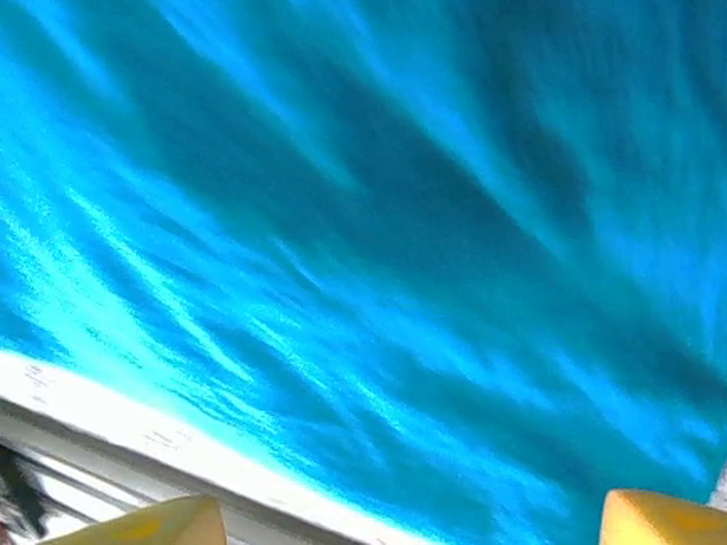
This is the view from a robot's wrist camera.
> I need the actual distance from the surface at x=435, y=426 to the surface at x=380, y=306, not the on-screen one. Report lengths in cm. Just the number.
3.1
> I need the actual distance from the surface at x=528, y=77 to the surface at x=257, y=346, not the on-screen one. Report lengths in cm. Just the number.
9.0
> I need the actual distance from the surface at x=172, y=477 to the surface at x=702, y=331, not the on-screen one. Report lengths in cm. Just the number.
20.2
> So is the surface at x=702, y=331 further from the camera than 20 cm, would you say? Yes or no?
No.
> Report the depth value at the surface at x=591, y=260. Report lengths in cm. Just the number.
10.4
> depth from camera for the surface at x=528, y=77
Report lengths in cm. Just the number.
9.2
